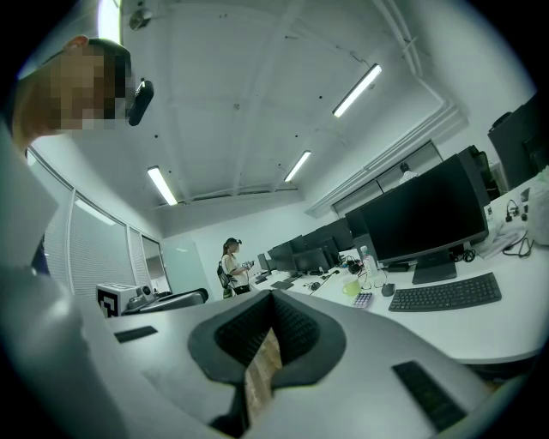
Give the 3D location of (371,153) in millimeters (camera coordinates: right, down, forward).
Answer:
(2391, -1746, 2545)

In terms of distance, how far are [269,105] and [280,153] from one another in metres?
1.445

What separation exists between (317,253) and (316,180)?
3.691m

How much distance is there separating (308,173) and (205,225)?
3.915m

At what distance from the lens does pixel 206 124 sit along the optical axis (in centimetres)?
182.0

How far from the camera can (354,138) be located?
8.986ft

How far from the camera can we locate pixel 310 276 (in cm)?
128.8

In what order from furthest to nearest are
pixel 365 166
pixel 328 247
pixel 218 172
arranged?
pixel 218 172 > pixel 365 166 > pixel 328 247

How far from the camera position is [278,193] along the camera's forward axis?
485.7cm

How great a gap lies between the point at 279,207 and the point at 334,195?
192.4 cm

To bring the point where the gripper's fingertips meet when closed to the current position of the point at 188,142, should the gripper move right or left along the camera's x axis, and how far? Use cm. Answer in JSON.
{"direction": "left", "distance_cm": 166.2}

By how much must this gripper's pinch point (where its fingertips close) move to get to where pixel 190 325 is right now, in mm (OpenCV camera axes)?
(-33, -5, -62)

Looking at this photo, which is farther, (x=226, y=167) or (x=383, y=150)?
(x=226, y=167)

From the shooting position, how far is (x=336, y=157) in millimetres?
3405

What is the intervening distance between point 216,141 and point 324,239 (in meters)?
2.679

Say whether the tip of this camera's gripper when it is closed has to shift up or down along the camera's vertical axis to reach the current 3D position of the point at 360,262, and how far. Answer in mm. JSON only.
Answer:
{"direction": "down", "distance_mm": 275}

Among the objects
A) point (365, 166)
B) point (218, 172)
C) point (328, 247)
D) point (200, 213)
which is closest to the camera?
point (328, 247)

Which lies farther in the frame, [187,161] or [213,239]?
[213,239]

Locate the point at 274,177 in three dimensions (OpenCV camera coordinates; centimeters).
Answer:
(-2.1, -157.4, 425.8)

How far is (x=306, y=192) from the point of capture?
4.935 meters

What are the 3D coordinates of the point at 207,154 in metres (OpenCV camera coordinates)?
(-1.484, -1.508, 2.465)

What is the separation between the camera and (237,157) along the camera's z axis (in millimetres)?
2792

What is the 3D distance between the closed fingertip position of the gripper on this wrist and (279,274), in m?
2.041

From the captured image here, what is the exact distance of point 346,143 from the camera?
9.775ft

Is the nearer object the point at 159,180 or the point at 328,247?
the point at 328,247

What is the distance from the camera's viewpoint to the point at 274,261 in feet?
7.550

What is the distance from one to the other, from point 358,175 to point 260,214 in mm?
3090
